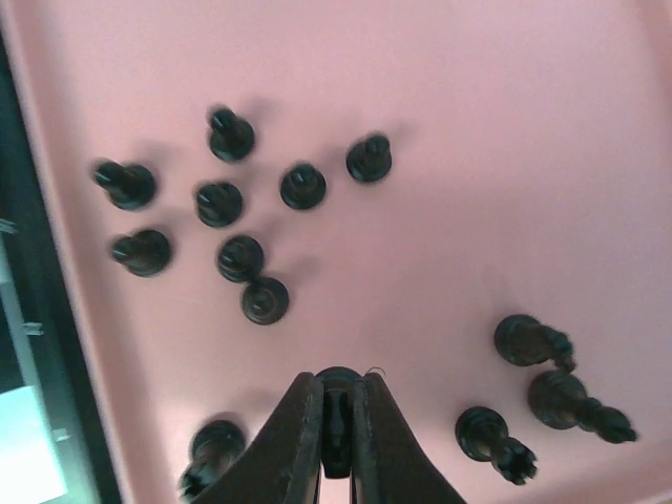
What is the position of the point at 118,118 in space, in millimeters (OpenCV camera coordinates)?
(-74, -45, 138)

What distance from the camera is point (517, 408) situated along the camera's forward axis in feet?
0.464

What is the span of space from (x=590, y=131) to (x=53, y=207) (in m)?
0.184

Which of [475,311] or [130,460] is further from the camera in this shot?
[475,311]

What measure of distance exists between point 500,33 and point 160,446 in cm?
18.7

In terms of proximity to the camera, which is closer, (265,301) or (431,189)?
(265,301)

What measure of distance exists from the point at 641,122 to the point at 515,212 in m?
0.061

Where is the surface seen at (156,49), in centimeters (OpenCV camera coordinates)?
(-6.2, -7.0, 14.1)

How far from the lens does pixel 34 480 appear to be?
117mm

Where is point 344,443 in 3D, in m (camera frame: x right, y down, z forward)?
(0.002, 0.039, 0.083)

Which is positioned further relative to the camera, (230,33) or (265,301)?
(230,33)

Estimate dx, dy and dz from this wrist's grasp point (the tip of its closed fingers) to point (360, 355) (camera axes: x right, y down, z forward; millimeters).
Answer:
(7, 1, 43)

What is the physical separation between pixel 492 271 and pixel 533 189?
0.111 ft

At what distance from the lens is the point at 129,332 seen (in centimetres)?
13.3

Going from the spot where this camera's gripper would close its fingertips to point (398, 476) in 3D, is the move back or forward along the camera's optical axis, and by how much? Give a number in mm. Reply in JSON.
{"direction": "back", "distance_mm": 41}

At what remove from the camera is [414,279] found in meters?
0.142

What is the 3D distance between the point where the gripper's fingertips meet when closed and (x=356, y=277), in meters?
0.052

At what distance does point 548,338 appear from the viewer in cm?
11.6

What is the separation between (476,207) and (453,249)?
1.7 centimetres

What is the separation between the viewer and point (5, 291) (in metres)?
0.120

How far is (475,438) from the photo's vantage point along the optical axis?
0.431ft

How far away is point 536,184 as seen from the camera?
0.148 metres

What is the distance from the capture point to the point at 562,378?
0.138 metres

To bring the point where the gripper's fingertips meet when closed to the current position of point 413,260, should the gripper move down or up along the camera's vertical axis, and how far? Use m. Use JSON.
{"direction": "up", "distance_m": 0.031}

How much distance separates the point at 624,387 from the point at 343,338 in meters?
0.102
